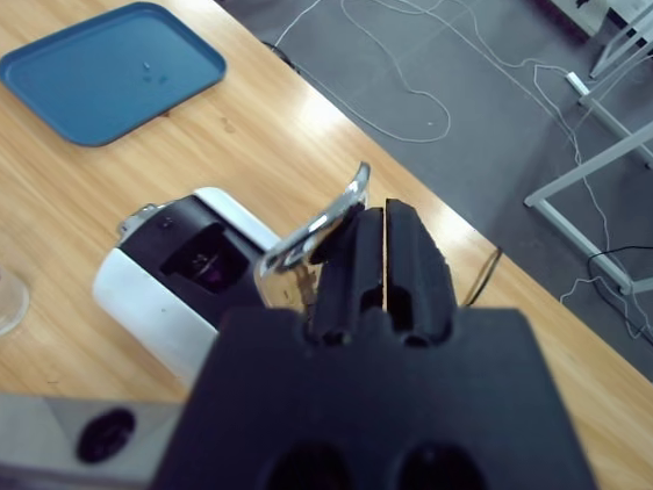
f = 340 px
> Estimate how far from the lens the cup at pixel 11,298 is. Answer in centimetres.
31.0 cm.
> Calculate the distance from the cup at pixel 11,298 to the blue tray at pixel 109,72. Answer in centimetres.
30.2 cm.
> I'm about to grab the blue tray. How wide is it, in centimetres?
23.4 cm.
